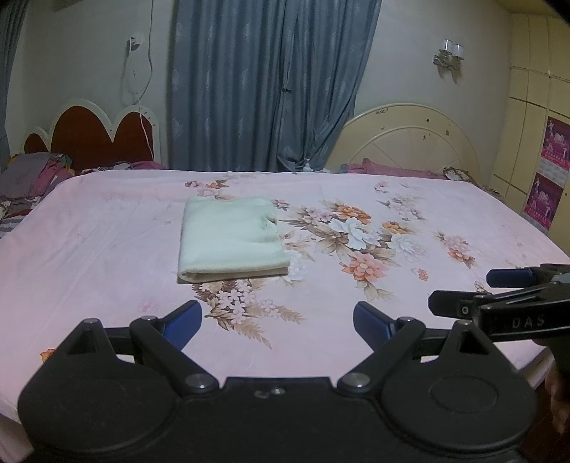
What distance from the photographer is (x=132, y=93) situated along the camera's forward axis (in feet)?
4.904

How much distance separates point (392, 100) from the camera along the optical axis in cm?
175.6

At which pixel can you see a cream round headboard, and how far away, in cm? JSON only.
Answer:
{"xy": [409, 142], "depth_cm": 193.2}

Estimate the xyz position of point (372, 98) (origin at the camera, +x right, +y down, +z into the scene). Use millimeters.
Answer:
(713, -1102, 1737)

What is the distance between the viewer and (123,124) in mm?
1557

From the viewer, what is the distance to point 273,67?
151.2 centimetres

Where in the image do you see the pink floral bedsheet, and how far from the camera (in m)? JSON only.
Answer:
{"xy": [107, 242], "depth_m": 0.456}

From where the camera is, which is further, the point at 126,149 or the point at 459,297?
the point at 126,149

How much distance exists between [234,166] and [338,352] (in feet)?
5.754

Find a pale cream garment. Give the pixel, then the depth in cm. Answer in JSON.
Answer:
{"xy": [230, 240], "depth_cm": 46.4}

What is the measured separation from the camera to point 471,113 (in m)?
1.828

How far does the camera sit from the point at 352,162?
1977mm

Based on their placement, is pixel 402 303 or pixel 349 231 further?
pixel 349 231

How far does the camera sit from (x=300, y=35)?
1417 millimetres

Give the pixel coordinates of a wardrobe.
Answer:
(534, 149)

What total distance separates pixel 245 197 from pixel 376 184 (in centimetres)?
47.6

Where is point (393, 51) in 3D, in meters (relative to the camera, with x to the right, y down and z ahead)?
(0.893, -1.492, 1.541)

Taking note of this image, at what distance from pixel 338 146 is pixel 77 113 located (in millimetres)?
2084

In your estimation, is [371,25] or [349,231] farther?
[371,25]

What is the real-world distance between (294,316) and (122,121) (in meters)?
1.936

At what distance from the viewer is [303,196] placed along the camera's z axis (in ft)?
2.392
